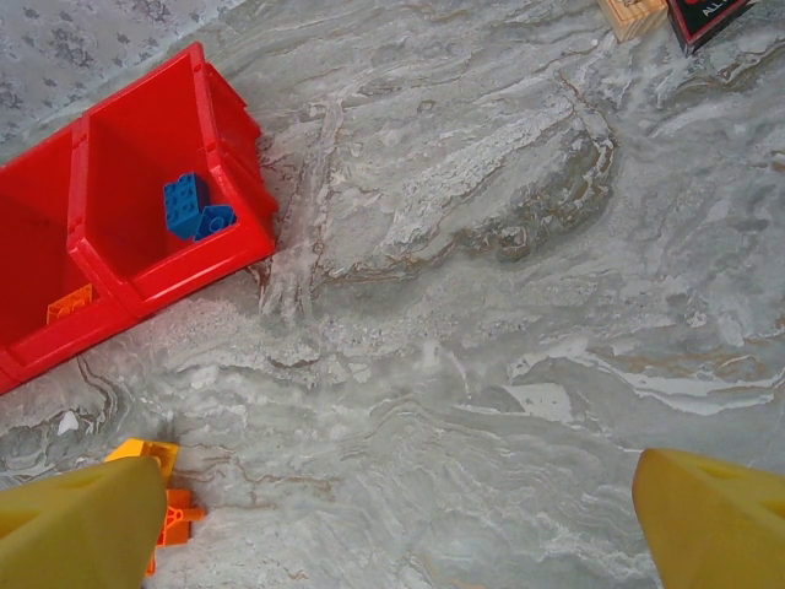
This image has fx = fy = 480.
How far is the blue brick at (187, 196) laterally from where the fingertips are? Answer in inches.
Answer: 6.7 in to the left, more or less.
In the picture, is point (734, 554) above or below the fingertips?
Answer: In the picture, point (734, 554) is below the fingertips.
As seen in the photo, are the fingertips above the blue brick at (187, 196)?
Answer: No.
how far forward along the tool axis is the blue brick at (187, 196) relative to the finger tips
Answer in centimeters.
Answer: About 31.7 cm along the axis.
